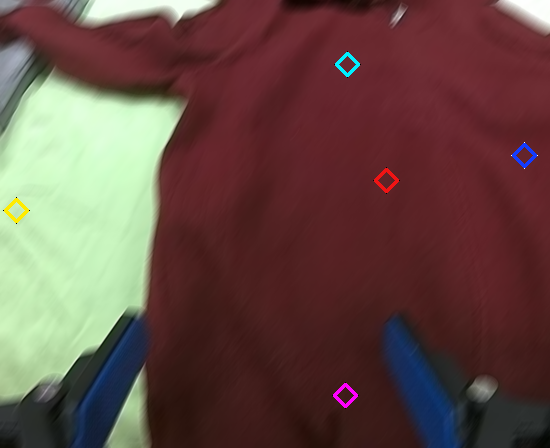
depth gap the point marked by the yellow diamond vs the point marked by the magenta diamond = 3.1 inches
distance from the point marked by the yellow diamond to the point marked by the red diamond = 11.8 inches
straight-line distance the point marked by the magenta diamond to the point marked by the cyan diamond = 10.7 inches
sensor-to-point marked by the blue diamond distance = 9.1 inches
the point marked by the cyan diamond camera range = 11.6 inches
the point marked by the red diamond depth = 8.7 inches
